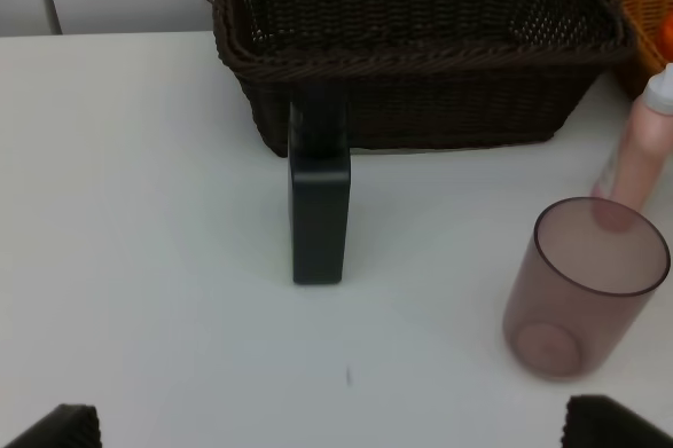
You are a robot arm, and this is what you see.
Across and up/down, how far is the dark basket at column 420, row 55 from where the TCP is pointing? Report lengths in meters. 0.071 to the right, 0.014 up
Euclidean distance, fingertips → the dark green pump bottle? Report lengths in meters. 0.283
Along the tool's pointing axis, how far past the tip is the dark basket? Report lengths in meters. 0.381
